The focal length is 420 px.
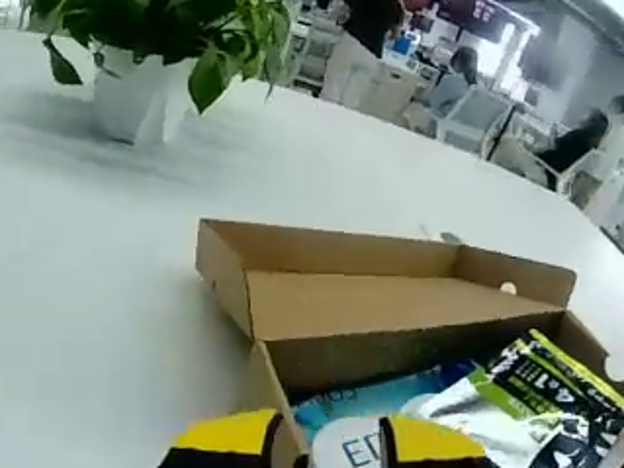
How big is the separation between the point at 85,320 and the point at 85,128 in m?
0.35

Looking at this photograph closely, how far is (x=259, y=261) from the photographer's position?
1.128ft

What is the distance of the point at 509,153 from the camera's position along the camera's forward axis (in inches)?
121.03

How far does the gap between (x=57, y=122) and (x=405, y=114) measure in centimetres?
276.8

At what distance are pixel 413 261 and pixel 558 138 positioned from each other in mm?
2745

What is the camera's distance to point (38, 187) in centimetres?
36.4

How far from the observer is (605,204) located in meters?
3.20

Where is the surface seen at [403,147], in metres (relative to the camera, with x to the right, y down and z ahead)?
(0.207, -0.194, 0.901)

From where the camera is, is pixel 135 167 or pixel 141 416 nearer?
pixel 141 416

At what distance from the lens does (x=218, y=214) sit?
0.44 metres

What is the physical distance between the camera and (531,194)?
0.99 m

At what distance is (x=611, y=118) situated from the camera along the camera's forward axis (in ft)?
8.38

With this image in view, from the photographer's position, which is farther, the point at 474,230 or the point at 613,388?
the point at 474,230

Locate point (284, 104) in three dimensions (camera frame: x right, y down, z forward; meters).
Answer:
(-0.062, -0.284, 0.879)

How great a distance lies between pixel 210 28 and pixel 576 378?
51.1cm

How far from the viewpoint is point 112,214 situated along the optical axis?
1.229ft

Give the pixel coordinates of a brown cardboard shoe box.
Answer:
(441, 312)

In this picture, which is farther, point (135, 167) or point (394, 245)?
point (135, 167)

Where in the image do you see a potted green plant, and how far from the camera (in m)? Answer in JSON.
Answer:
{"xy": [167, 8], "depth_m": 0.371}
